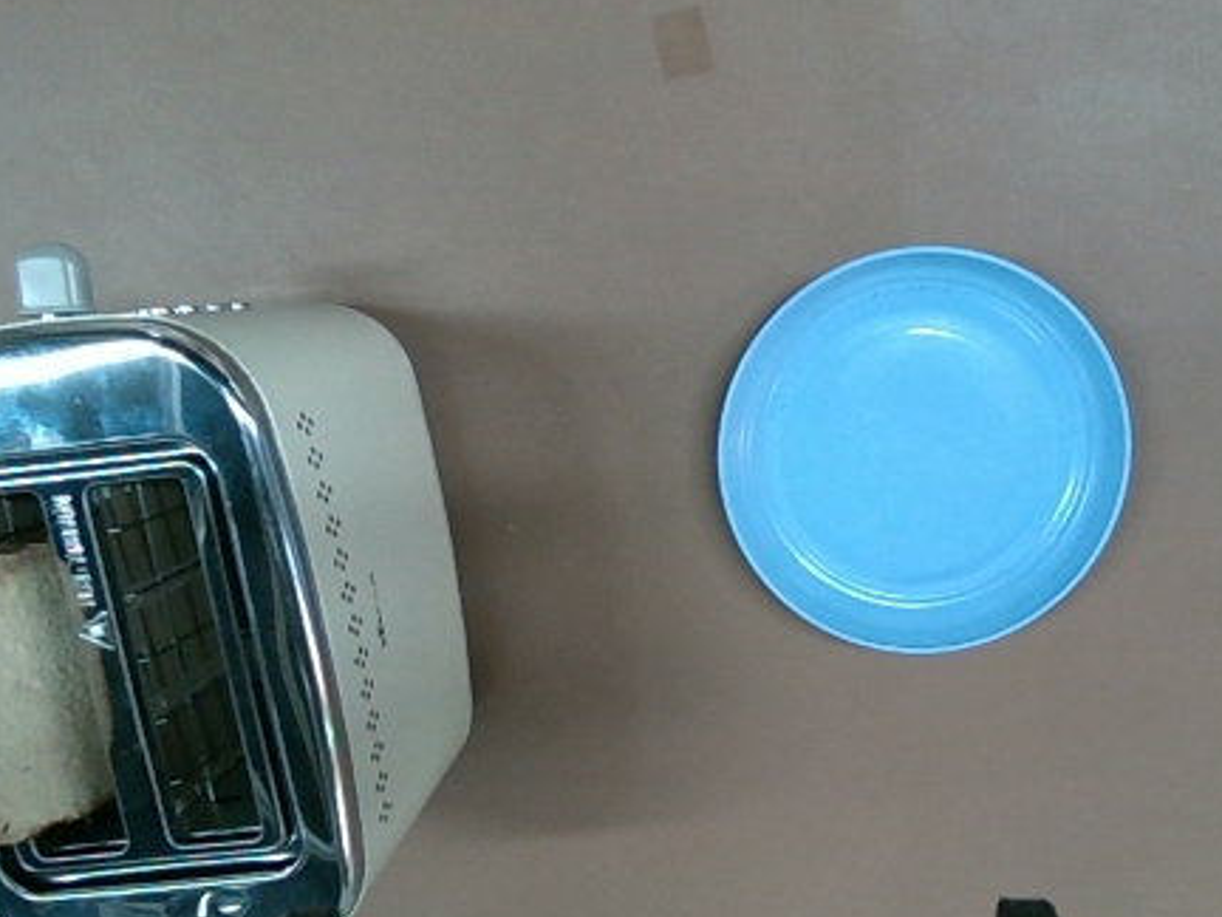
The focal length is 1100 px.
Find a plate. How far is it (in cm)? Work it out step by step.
Pixel: (923, 425)
Opposite edges: (719, 450), (1130, 450)
Apparent size = 1130 - 719 = 411 px
Real size ≈ 19.8 cm
Distance = focal length × real size / apparent size = 1100 × 19.8 / 411 = 53.0 cm
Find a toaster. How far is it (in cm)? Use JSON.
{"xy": [219, 462], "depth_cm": 37.4}
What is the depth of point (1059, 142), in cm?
51.9
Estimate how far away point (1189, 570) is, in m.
0.56
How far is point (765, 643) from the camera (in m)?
0.57
